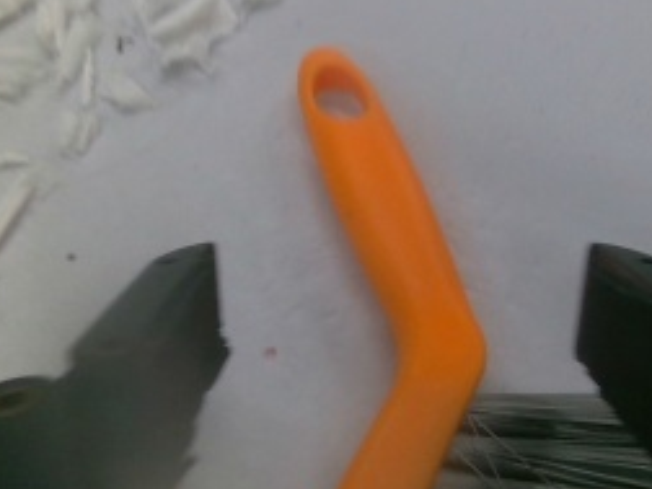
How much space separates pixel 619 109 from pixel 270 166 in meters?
0.116

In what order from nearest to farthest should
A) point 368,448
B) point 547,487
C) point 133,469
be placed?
1. point 133,469
2. point 368,448
3. point 547,487

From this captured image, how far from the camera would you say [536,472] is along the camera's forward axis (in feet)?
0.408

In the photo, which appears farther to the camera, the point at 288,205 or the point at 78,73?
the point at 78,73

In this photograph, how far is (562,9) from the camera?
0.208 meters

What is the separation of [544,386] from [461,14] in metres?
0.141

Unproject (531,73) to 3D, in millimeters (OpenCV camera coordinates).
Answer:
(71, -59, 190)

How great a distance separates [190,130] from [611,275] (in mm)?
136

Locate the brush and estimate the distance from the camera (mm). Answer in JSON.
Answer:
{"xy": [389, 231], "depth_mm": 143}

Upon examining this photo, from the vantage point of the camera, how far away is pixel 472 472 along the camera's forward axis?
0.125m

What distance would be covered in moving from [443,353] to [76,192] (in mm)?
118

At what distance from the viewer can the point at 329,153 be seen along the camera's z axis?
0.529ft

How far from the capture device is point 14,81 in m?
0.193

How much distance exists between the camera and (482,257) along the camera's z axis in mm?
154

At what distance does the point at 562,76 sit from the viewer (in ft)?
0.620

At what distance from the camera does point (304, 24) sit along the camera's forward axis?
0.205 meters

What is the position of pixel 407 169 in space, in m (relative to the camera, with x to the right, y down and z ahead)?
(0.023, -0.021, 0.160)

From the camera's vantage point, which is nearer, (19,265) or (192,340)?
(192,340)
